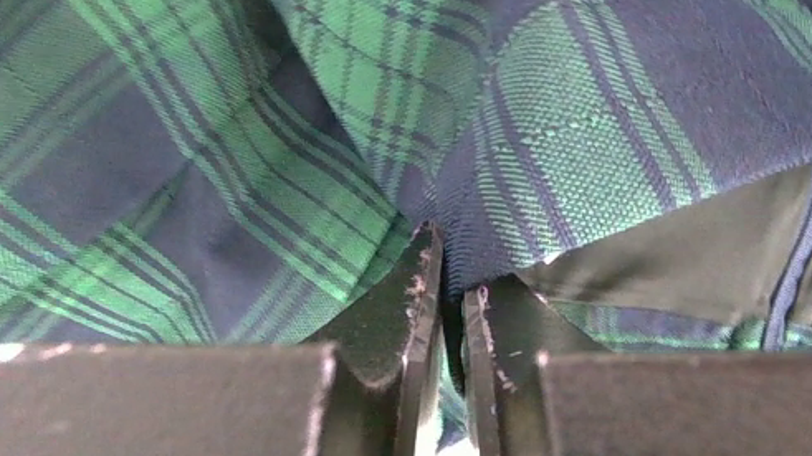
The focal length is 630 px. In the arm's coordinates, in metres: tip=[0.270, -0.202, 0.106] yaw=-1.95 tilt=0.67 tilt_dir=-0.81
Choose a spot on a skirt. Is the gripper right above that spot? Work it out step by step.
Skirt: at (586, 4)
Going straight down, the gripper lands at: (408, 179)
Gap right in the picture ≈ 0.021 m
Gap up in the picture ≈ 0.053 m
Picture right, in the arm's axes = (cos(yaw), sin(yaw)) = (cos(-1.95), sin(-1.95)) = (-0.370, -0.929)
Picture up, in the arm's axes = (-sin(yaw), cos(yaw)) = (0.929, -0.370)
Move = gap right * picture right + gap up * picture up = 0.021 * (-0.370, -0.929) + 0.053 * (0.929, -0.370) = (0.041, -0.039) m
New position = tip + move = (0.270, -0.202) + (0.041, -0.039) = (0.311, -0.241) m
Length of the move = sqrt(0.041^2 + (-0.039)^2) = 0.057 m
Lined up (within 0.02 m)? 0.057 >= 0.02, so no
